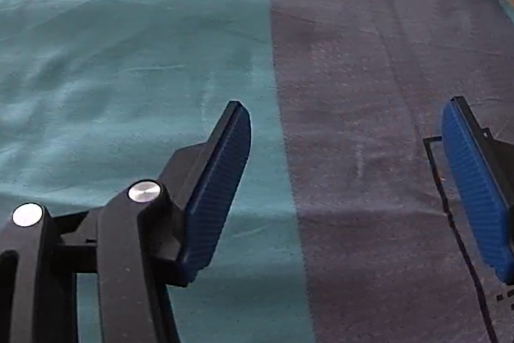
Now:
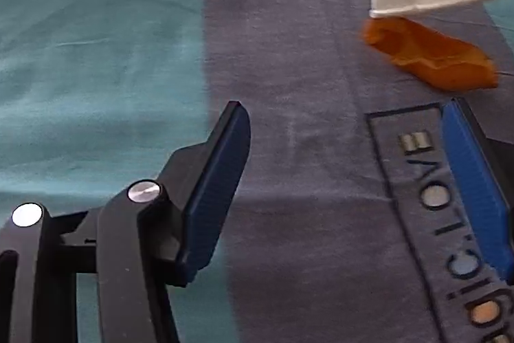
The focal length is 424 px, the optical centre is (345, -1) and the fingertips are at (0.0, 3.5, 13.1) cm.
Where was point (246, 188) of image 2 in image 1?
[320, 203]
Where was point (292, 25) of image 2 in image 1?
[355, 58]
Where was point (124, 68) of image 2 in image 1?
[201, 93]
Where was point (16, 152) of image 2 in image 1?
[96, 169]
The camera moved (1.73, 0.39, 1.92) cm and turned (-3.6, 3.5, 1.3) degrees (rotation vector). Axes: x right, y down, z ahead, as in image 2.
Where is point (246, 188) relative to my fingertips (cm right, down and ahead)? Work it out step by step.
In image 1: (320, 203)
Lens distortion: too large to triangulate
Estimated depth ≈ 13.1 cm
Right of the camera ≈ -3.4 cm
Down from the camera ≈ 6.4 cm
Offset = (right, down, depth) − fingertips = (-3.4, 6.4, 13.1) − (0.0, 3.5, 13.1) = (-3.4, 2.9, 0.0) cm
Would the fingertips close on that exact spot? no
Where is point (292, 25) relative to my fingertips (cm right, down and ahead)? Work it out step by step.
In image 1: (355, 58)
Lens distortion: small
Without the rotation = (355, 58) rotated by (3.6, -3.5, -1.3) degrees = (330, 31)
Disparity in x = 330 − 292 = 38 px
Pixels from centre = 330 − 345 = -15 px
Depth = (focal length × move right − pixels from centre × move ahead) / disparity = (424 × 1.73 − (-15) × 1.92) / 38 = (733.52 − (-28.8)) / 38 = 762.32 / 38 = 20.1 cm
Right of the camera = (x − centre x) × depth / focal length = (292 − 345) × 20.1 / 424 = -2.5 cm
Down from the camera = (y − centre y) × depth / focal length = (25 − (-1)) × 20.1 / 424 = 1.2 cm
Offset = (right, down, depth) − fingertips = (-2.5, 1.2, 20.1) − (0.0, 3.5, 13.1) = (-2.5, -2.3, 7.0) cm
Would the fingertips close on that exact spot? no
